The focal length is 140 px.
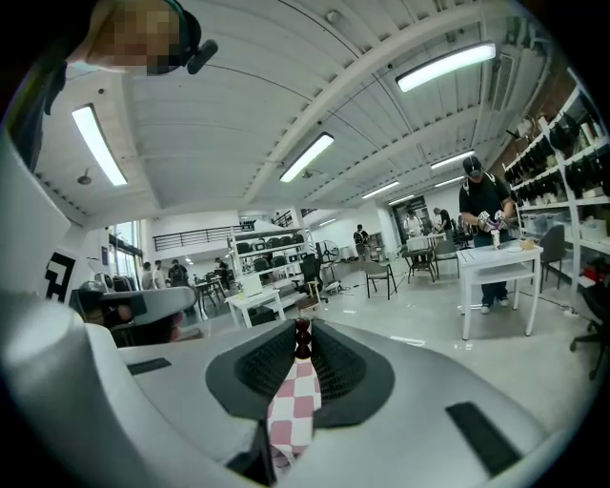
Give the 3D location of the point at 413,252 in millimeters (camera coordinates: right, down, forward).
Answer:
(2262, 126, 2625)

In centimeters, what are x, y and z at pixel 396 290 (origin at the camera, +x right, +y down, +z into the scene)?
(187.0, 90.6, 260.2)

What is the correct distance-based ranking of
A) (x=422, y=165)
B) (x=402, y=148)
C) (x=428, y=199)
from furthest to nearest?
(x=428, y=199)
(x=422, y=165)
(x=402, y=148)

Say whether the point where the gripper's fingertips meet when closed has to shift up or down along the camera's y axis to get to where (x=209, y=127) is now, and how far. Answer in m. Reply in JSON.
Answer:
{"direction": "up", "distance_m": 1.468}

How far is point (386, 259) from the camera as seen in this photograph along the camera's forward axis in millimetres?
4578

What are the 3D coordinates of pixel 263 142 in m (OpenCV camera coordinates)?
(-0.619, -1.520, 1.799)

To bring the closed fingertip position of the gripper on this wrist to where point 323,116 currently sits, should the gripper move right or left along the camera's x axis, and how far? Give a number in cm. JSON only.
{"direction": "right", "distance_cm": 24.8}

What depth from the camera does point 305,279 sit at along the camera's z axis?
2847 millimetres

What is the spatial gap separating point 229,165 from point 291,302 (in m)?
2.92

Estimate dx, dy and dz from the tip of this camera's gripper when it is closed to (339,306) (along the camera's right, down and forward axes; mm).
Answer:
(681, 1145, 2588)

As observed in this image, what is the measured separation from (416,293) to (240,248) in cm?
342.0

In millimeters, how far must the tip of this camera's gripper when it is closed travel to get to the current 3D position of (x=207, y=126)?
2164

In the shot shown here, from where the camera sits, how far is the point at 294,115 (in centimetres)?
145.7

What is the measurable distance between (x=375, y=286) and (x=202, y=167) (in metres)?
3.95

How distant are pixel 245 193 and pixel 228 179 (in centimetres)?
74.2

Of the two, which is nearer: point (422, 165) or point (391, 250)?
point (422, 165)

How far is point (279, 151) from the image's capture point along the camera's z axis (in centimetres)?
189.9

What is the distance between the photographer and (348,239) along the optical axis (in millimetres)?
5089

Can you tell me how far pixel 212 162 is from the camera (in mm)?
1829

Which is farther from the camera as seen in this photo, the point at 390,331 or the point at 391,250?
the point at 391,250

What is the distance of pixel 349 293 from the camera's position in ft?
10.76

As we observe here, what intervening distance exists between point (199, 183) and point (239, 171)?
2.625ft

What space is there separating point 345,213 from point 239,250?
379.7cm

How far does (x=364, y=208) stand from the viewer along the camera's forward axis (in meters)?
4.56

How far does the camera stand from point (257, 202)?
11.411 feet

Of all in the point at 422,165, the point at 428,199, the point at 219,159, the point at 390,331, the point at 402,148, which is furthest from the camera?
the point at 428,199

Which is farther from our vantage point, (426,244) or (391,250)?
(391,250)
